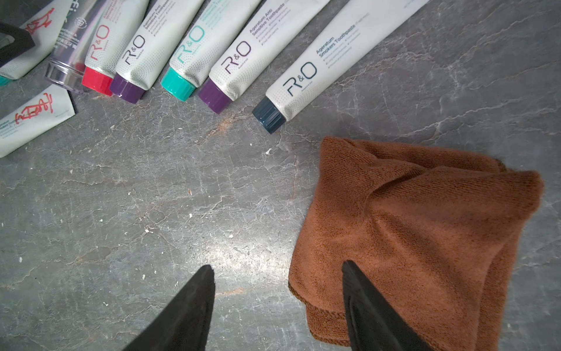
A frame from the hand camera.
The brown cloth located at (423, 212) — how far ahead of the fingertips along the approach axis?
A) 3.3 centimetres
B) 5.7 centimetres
B)
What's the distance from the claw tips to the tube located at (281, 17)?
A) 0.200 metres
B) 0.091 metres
A)
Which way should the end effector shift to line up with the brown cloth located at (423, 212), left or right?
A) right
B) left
A)
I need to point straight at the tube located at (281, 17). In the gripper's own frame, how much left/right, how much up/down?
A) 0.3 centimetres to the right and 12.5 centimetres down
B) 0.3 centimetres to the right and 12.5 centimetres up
B)
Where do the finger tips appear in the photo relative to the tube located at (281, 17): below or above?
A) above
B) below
B)
